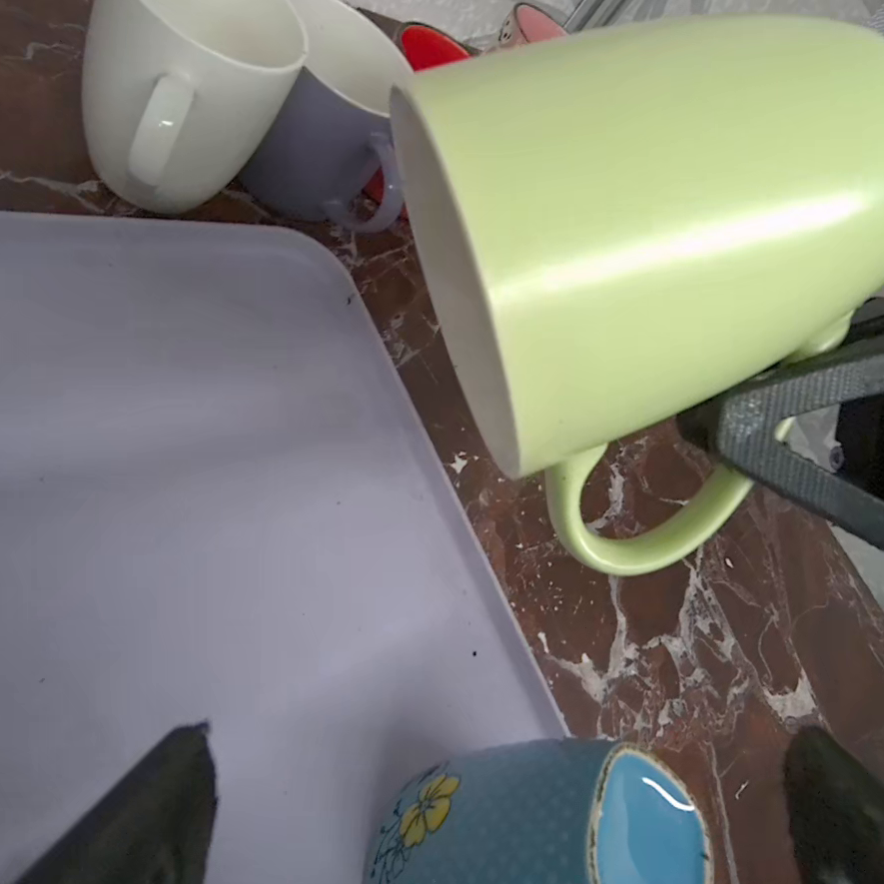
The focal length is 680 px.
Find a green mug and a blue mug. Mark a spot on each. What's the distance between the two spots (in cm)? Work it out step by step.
Green mug: at (673, 224), depth ~ 10.9 cm
Blue mug: at (538, 868), depth ~ 19.1 cm
Gap in the image plane ~ 15.4 cm
Depth gap = 19.1 - 10.9 = 8.2 cm
Total distance = sqrt(gap in the image plane**2 + depth gap**2) = sqrt(15.4**2 + 8.2**2) = 17.4 cm
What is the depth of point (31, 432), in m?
0.248
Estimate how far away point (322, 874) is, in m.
0.235
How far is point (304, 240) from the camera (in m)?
0.373
